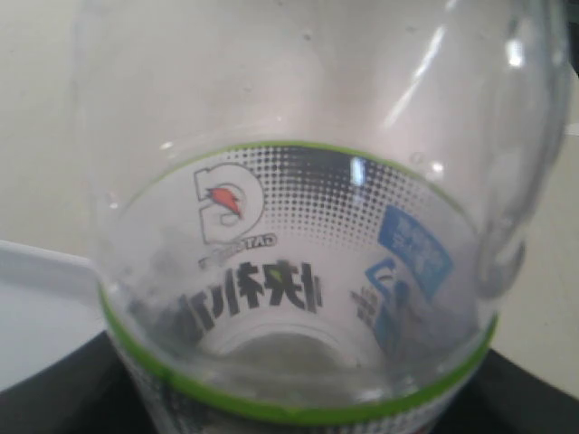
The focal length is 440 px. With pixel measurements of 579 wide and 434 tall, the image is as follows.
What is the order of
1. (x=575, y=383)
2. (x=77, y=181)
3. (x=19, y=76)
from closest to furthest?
1. (x=575, y=383)
2. (x=77, y=181)
3. (x=19, y=76)

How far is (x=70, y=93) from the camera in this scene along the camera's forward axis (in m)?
0.35

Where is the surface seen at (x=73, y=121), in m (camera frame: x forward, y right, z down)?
(0.324, -0.154, -0.054)

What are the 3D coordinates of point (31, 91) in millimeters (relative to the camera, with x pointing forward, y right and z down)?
(353, -201, -82)

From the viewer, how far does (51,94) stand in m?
0.35

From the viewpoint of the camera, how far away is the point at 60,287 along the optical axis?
0.716ft

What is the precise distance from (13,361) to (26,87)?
24.6 centimetres

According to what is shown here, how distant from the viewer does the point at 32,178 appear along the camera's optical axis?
0.913ft

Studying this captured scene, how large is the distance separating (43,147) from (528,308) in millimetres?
305

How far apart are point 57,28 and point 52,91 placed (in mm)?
124

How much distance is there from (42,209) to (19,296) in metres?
0.06

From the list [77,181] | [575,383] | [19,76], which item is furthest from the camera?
[19,76]

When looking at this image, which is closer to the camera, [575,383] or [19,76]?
[575,383]

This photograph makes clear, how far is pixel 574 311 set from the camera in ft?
0.71

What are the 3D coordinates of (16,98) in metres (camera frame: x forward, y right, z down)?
(0.345, -0.208, -0.076)

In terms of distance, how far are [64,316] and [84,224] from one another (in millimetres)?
62

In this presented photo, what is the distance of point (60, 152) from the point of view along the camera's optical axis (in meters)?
0.30

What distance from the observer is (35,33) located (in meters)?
0.43

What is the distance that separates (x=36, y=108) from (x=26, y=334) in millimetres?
200

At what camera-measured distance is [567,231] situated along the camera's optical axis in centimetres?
25.5

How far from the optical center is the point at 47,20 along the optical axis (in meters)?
0.45
